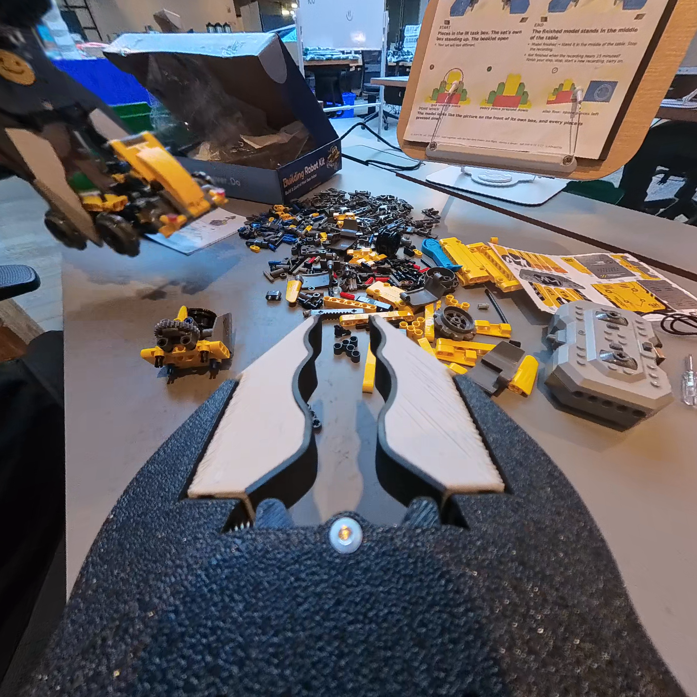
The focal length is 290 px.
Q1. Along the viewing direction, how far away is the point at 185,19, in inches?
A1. 194.6

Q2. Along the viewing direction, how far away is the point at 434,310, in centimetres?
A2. 28.6

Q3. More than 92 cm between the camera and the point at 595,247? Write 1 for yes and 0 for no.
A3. 0

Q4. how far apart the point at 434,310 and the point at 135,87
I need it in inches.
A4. 41.9

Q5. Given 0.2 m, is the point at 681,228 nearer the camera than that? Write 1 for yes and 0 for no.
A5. 0

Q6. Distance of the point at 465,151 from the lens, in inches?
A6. 17.7

